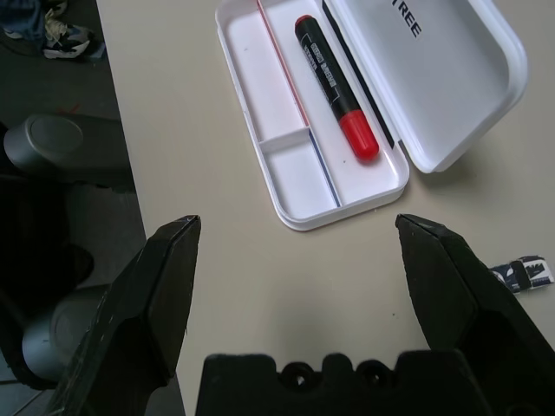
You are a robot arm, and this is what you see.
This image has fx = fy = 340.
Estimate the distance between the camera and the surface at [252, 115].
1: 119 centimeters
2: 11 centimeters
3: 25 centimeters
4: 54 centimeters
3
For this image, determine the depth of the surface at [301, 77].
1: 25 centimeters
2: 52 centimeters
1
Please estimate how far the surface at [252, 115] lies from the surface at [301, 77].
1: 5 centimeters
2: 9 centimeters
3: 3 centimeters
1
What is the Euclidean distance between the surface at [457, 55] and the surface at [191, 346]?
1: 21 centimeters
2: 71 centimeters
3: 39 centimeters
1
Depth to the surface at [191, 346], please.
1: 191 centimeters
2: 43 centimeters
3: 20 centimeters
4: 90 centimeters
3
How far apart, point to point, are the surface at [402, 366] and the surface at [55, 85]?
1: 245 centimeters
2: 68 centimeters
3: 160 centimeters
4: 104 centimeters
3
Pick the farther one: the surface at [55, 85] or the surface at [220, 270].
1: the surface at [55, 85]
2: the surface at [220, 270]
1
